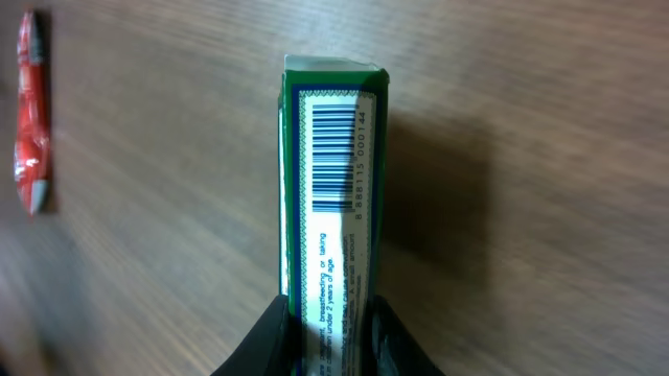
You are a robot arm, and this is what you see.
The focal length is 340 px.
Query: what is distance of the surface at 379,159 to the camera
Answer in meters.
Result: 0.074 m
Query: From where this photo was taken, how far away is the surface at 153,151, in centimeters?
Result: 18.3 cm
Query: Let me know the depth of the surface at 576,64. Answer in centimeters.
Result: 8.9 cm
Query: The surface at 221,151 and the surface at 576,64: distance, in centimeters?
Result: 13.6 cm
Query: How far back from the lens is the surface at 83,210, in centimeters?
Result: 22.8 cm
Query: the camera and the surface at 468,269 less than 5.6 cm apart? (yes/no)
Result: No
